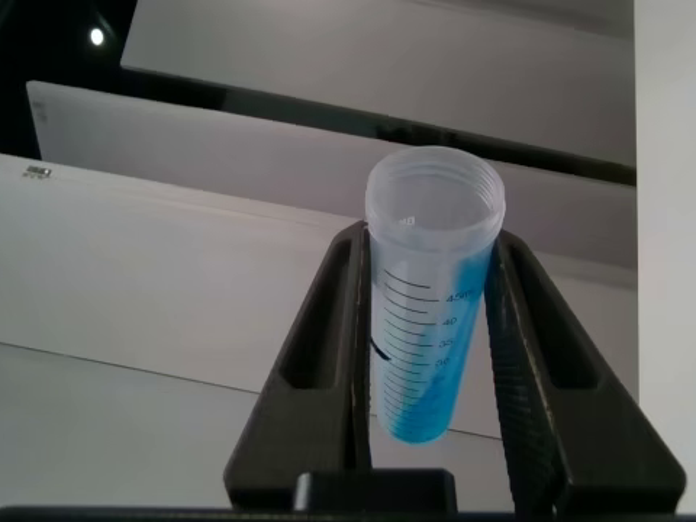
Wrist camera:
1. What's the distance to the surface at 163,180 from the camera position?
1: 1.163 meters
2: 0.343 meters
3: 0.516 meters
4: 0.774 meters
1
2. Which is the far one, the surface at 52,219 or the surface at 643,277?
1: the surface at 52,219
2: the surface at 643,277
1
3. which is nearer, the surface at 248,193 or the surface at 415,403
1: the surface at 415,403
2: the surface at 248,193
1
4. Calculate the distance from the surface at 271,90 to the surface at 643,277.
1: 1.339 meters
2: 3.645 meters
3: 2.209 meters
1
